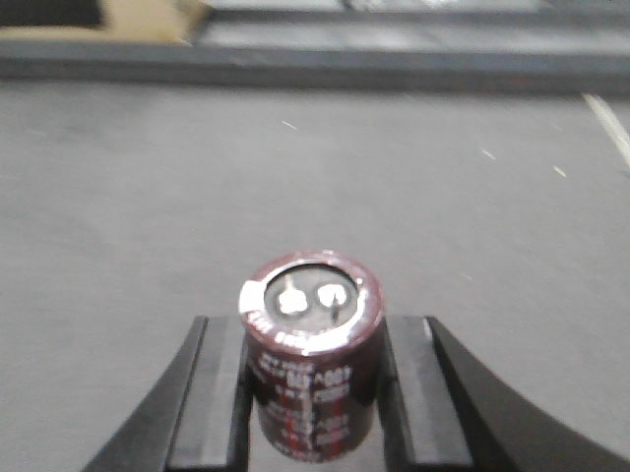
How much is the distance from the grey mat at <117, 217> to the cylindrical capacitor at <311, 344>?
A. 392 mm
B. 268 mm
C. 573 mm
C
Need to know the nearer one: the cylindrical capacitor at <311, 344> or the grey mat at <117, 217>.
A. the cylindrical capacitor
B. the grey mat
A
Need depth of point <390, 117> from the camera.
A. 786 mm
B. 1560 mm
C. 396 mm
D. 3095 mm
A
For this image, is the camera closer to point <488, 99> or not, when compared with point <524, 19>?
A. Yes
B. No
A
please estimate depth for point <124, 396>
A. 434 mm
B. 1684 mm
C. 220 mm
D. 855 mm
A
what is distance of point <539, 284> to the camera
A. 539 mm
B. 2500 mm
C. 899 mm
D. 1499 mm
A
